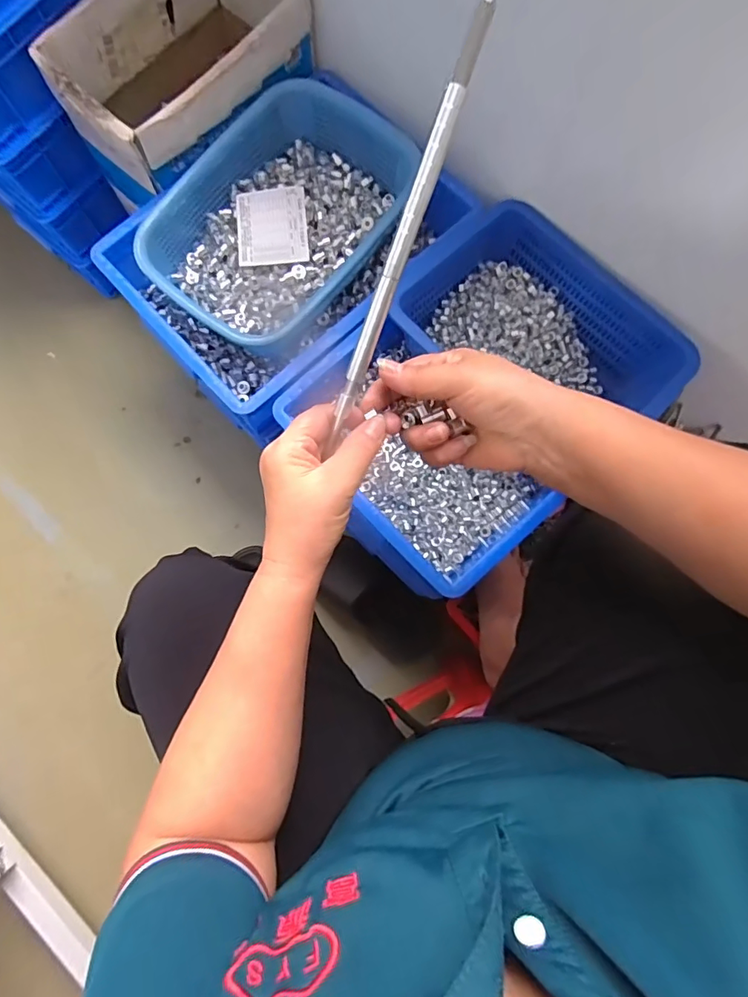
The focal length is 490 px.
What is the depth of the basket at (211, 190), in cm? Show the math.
Edge pixels: (369, 108), (200, 323)
Real size: about 36.3 cm
Size in the image = sqrt((369 - 200)^2 + (323 - 108)^2) = 273 px
Depth = focal length * real size / size in the image = 490 * 36.3 / 273 = 65.2 cm
